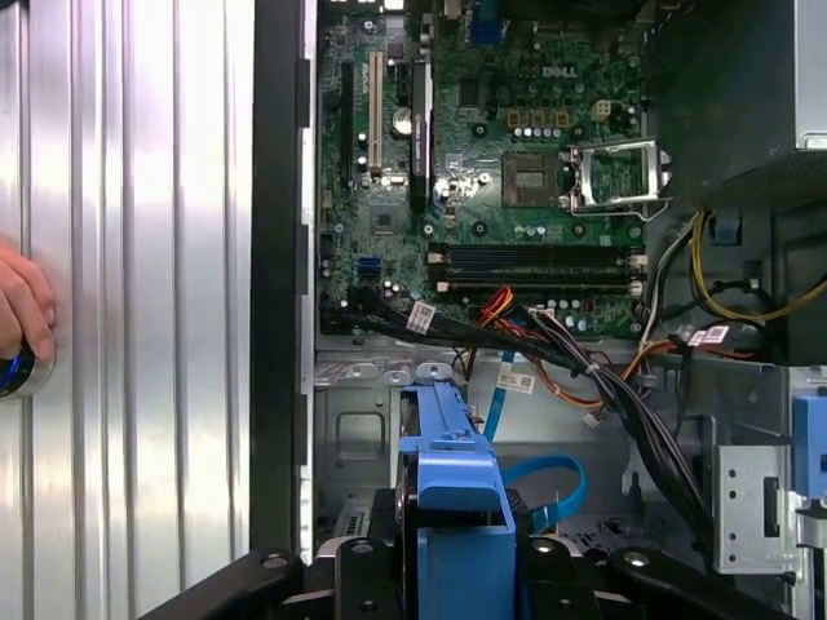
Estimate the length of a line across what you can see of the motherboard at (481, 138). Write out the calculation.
Actual size ≈ 20.6 cm
Endpoints: (480, 306), (483, 29)
Apparent size = √((483 − 480)² + (306 − 29)²) = 277 px
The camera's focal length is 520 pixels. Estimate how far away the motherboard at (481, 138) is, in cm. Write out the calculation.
Depth = focal length × actual size / apparent size = 520 × 20.6 / 277 = 38.7 cm
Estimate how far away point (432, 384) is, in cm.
22.6
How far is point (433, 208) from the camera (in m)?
0.38
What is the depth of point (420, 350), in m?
0.35
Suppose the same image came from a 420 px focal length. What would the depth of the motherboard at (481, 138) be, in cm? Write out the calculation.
Depth = focal length × actual size / apparent size = 420 × 20.6 / 277 = 31.2 cm
